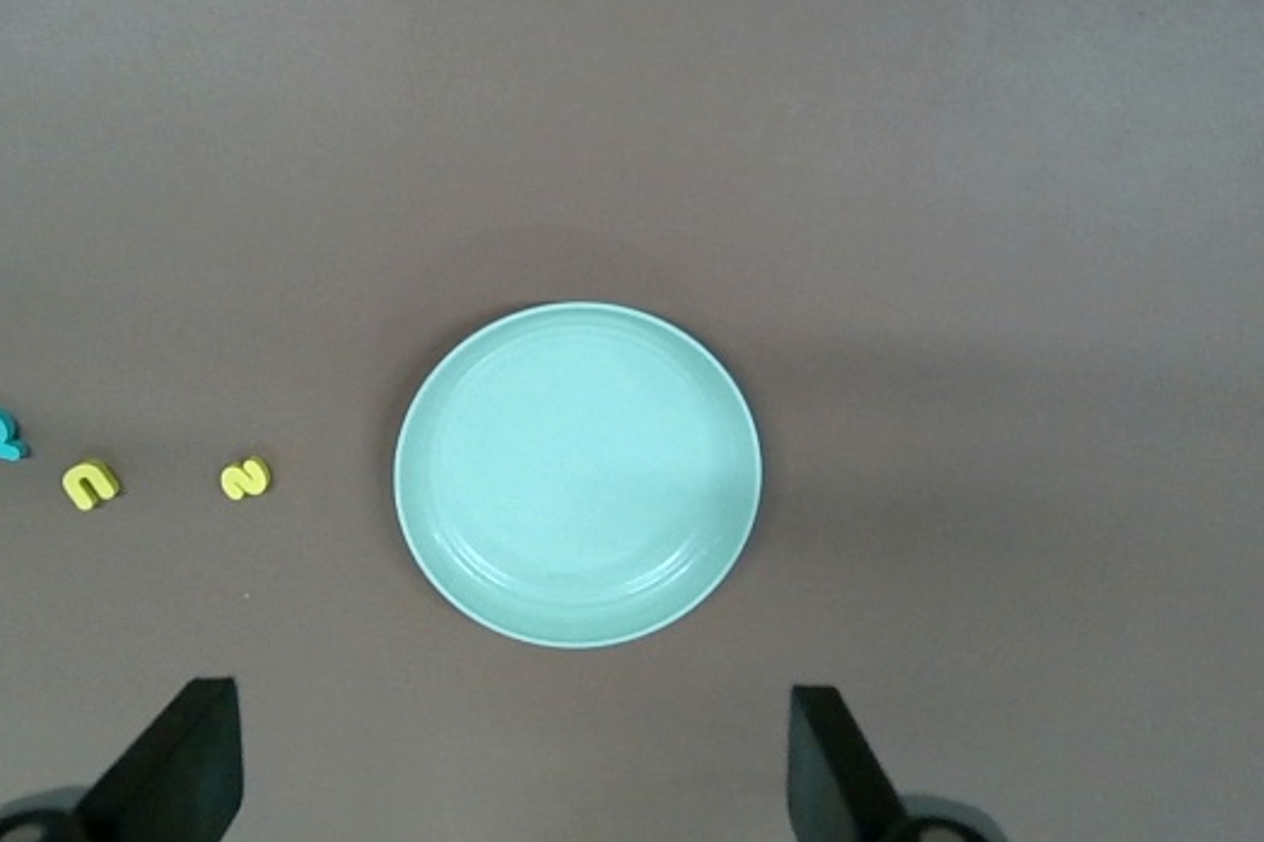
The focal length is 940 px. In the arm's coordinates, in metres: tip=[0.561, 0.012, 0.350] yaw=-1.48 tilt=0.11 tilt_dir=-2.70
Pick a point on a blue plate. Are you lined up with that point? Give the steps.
Blue plate: at (575, 447)
Where the gripper would land: (533, 336)
Gap right in the picture ≈ 0.022 m
Gap up in the picture ≈ -0.064 m
Picture right, in the arm's axes = (cos(yaw), sin(yaw)) = (cos(-1.48), sin(-1.48)) = (0.091, -0.996)
Picture up, in the arm's axes = (-sin(yaw), cos(yaw)) = (0.996, 0.091)
Move = gap right * picture right + gap up * picture up = 0.022 * (0.091, -0.996) + (-0.064) * (0.996, 0.091) = (-0.062, -0.028) m
New position = tip + move = (0.561, 0.012) + (-0.062, -0.028) = (0.499, -0.016) m
Distance to move = sqrt((-0.062)^2 + (-0.028)^2) = 0.068 m
Lined up (within 0.02 m)? 0.068 >= 0.02, so no
